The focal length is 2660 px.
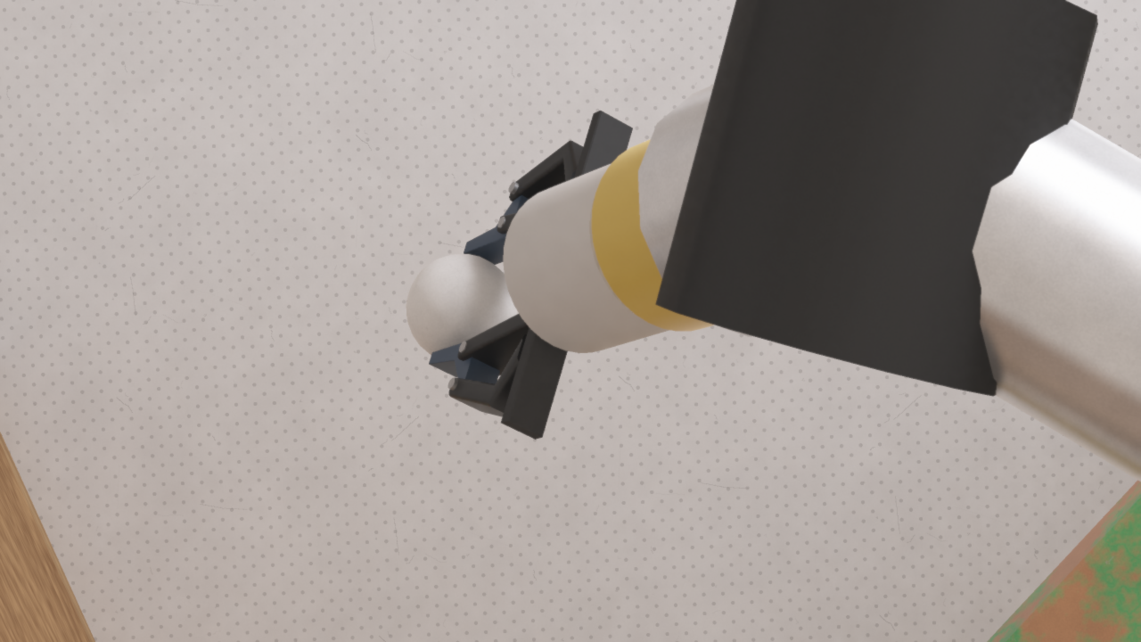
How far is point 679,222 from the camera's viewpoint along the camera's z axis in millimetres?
814

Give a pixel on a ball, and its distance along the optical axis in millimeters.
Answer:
(456, 300), 1007 millimeters

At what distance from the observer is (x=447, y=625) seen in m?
1.946

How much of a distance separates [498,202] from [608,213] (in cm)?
105.1

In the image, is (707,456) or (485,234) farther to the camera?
(707,456)

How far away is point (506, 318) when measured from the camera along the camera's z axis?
1017 mm

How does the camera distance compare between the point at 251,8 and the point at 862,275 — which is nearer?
the point at 862,275

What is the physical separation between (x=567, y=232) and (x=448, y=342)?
12.0 centimetres

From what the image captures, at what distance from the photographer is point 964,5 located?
29.94 inches

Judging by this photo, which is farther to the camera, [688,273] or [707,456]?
[707,456]

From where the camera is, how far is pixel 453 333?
1.009 metres

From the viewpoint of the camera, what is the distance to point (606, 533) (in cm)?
194.2

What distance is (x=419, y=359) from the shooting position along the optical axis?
6.351 feet

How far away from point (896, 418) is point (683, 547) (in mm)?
182

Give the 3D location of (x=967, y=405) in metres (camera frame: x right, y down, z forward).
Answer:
(0.290, 0.061, 1.937)

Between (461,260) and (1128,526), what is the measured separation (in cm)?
33.4

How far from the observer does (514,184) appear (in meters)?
1.011

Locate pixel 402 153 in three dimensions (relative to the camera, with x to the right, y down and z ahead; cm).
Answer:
(-12.2, -12.1, 192.8)
